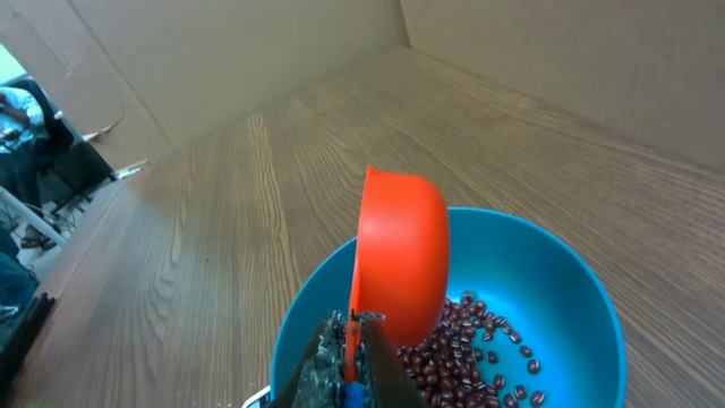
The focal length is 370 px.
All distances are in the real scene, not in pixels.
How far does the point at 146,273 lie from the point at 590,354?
52.4cm

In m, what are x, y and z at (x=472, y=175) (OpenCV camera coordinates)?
(0.130, -0.031, 0.422)

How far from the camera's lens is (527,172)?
1.292 ft

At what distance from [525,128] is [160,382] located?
19.23 inches

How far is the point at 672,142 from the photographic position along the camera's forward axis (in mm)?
336

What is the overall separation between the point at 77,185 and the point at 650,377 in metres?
4.091

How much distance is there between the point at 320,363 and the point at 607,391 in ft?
0.442

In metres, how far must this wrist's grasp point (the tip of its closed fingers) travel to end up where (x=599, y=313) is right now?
0.124

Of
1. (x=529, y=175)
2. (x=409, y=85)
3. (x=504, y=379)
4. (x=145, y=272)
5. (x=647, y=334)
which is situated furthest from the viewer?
(x=409, y=85)

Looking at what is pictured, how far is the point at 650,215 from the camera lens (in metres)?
0.302

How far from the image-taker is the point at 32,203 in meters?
3.154

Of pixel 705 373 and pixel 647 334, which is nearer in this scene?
pixel 705 373

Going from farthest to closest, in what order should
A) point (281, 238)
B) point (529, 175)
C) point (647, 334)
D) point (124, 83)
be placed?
point (124, 83)
point (281, 238)
point (529, 175)
point (647, 334)

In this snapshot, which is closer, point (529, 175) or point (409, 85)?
point (529, 175)

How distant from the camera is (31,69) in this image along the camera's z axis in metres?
0.765

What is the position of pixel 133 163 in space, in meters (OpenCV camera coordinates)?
(-0.554, -0.095, 0.893)

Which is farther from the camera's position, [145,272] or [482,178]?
[145,272]

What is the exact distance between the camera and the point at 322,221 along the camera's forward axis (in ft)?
1.491

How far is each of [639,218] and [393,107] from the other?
1.369 feet

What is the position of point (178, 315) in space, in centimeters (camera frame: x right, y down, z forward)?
(-20.5, 12.8, 41.4)

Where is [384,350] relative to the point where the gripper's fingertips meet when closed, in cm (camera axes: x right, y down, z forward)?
(0.5, -0.5, -2.1)

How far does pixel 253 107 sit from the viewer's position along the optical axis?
0.888 metres

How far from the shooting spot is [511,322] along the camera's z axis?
0.228m

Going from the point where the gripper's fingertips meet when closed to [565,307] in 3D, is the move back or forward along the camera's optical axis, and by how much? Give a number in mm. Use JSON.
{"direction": "forward", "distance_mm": 97}

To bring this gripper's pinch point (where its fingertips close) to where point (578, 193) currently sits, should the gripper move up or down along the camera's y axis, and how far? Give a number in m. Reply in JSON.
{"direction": "up", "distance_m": 0.044}

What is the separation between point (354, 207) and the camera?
0.452 meters

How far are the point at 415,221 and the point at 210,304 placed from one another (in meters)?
0.358
